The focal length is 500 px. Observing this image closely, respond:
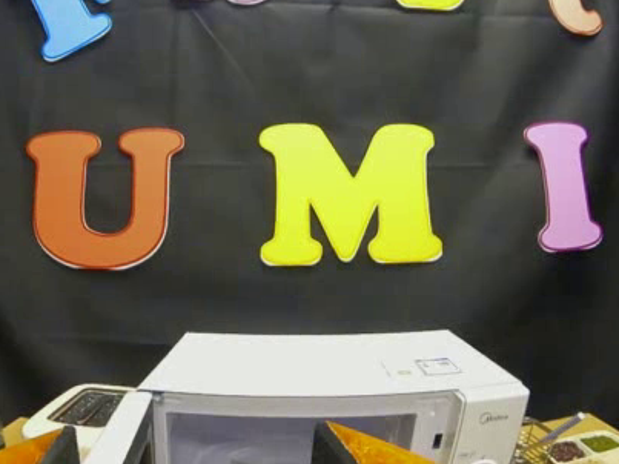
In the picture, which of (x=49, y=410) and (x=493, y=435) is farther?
(x=49, y=410)

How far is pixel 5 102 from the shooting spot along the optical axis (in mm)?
829

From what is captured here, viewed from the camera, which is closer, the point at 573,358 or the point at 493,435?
the point at 493,435

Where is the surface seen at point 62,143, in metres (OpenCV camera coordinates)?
(-0.467, -0.193, 0.836)

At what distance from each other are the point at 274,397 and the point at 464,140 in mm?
686

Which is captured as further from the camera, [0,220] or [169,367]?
[0,220]

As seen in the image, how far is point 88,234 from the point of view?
2.725ft

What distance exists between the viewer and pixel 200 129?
867mm

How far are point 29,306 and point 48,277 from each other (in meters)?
0.078

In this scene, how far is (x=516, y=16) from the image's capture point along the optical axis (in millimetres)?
932

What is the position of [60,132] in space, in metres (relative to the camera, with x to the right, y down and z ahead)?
(-0.473, -0.218, 0.838)

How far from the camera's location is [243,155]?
2.859 feet

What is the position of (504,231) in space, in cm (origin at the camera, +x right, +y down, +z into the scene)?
(37.7, 0.1, 89.2)

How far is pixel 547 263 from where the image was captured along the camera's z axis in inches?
35.44

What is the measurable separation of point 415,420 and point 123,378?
23.50 inches

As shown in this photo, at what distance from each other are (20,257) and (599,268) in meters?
1.171

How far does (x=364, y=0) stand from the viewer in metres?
0.911

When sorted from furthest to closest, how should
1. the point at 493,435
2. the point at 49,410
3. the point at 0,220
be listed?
the point at 0,220
the point at 49,410
the point at 493,435

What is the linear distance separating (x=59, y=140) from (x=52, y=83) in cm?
14.4

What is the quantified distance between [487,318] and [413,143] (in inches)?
15.65

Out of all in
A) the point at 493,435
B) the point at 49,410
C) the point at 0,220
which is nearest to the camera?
the point at 493,435

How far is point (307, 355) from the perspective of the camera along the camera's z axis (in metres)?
0.581

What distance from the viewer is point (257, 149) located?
87.5 cm
